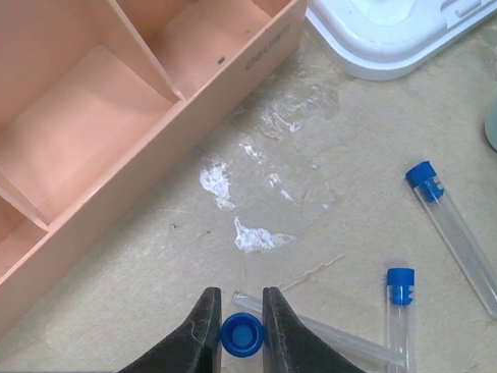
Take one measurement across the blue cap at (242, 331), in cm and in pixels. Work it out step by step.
Actual size ≈ 1.2 cm
Edge pixels: (242, 313), (242, 357)
Apparent size = 357 − 313 = 44 px
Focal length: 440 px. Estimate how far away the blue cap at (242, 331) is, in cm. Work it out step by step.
Depth = focal length × actual size / apparent size = 440 × 1.2 / 44 = 12.0 cm
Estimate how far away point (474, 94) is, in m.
0.238
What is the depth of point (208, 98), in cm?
20.1
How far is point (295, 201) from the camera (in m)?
0.225
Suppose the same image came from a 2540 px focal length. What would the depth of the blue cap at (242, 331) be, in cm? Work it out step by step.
Depth = focal length × actual size / apparent size = 2540 × 1.2 / 44 = 69.3 cm
